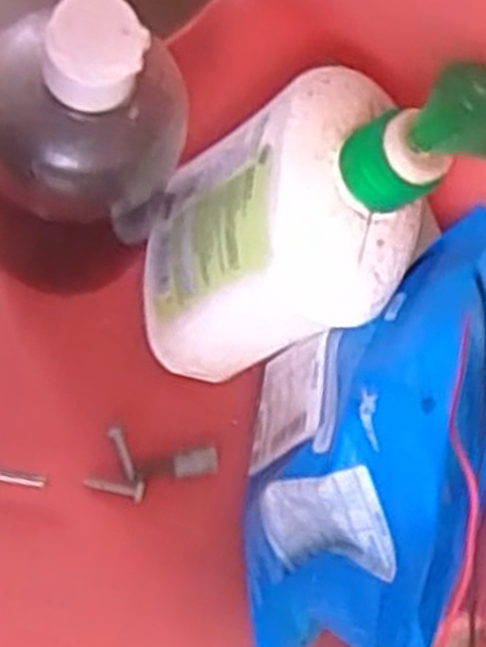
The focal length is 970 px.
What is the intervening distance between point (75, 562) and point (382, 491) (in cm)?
13.8

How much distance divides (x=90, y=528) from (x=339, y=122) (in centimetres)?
19.1

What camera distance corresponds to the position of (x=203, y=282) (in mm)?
368

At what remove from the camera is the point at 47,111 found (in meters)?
0.313

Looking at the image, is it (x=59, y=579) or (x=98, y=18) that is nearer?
(x=98, y=18)

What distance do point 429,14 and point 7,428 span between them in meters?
0.235

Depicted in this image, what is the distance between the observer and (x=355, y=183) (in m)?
0.319

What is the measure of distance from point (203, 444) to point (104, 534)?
0.182 feet

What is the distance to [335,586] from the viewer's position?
0.332 m

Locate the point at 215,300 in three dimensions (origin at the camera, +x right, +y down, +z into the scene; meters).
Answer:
(-0.010, -0.009, 0.367)

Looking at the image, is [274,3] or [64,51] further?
[274,3]

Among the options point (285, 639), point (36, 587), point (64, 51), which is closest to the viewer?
point (64, 51)

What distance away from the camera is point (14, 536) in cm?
39.0

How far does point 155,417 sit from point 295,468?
0.306ft

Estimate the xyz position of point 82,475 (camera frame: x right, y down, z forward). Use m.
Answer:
(-0.067, 0.063, 0.403)

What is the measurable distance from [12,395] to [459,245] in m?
0.199

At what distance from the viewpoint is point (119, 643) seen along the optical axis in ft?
1.235

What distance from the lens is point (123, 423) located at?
0.413 meters

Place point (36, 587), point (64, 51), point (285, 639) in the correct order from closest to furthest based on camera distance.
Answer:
point (64, 51) → point (285, 639) → point (36, 587)

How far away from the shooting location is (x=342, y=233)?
324 mm

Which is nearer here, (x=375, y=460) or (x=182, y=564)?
(x=375, y=460)

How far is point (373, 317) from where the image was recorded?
0.338m

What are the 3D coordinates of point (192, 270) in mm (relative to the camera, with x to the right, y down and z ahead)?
(-19, -20, 375)
